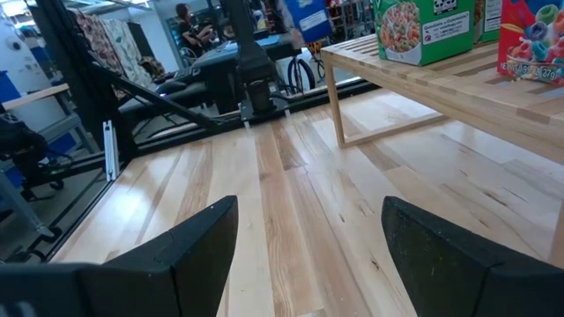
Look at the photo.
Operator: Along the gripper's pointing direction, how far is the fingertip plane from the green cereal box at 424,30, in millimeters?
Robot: 128 mm or so.
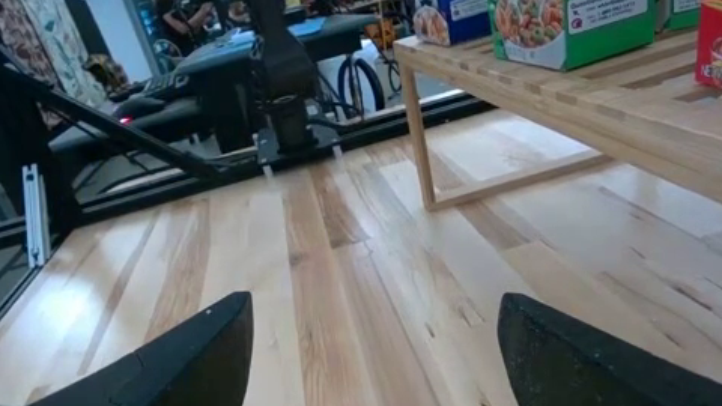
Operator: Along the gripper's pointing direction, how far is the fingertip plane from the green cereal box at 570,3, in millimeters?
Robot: 127 mm or so.
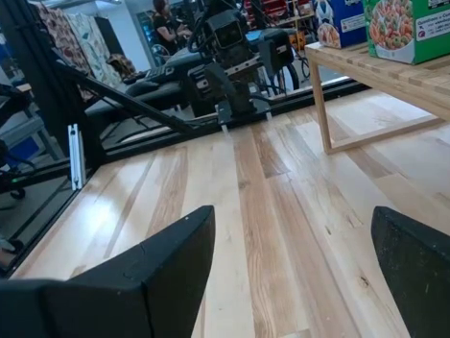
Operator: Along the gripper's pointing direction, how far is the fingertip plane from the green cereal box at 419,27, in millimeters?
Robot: 128 mm or so.
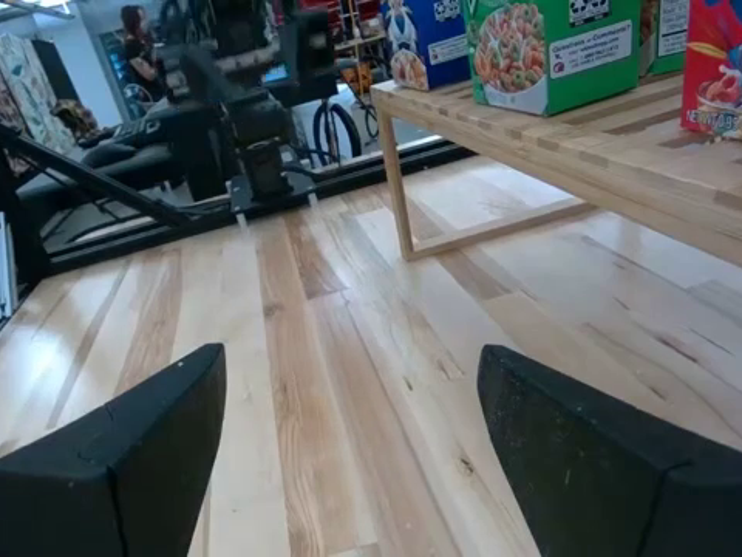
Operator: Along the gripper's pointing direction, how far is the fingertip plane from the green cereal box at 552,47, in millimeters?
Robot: 128 mm or so.
